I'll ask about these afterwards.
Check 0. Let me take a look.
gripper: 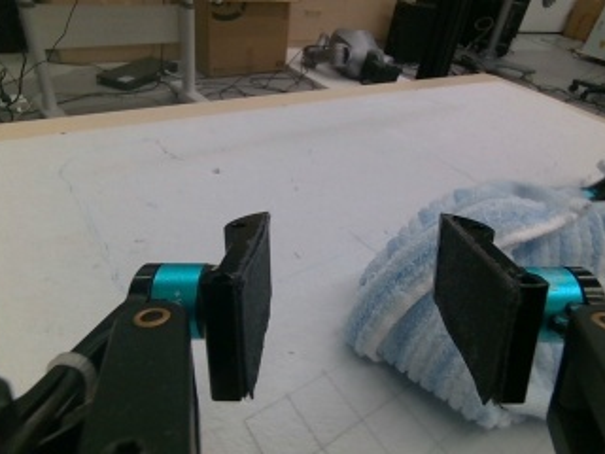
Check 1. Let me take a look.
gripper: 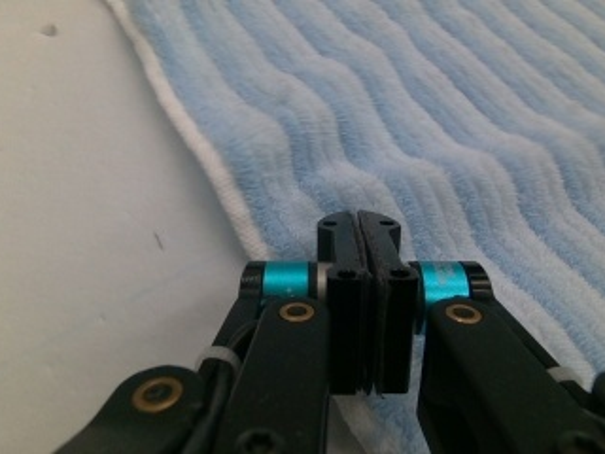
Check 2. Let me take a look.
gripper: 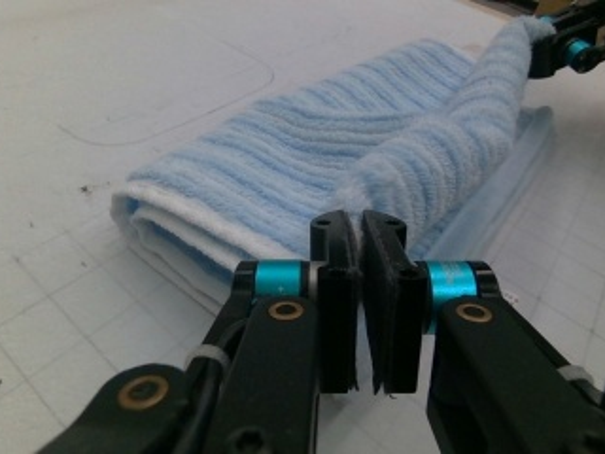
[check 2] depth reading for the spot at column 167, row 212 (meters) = 0.141
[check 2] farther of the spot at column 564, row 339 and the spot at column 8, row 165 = spot at column 8, row 165
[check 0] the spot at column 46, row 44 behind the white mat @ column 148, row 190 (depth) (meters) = 1.236
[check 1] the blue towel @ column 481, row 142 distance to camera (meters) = 0.143
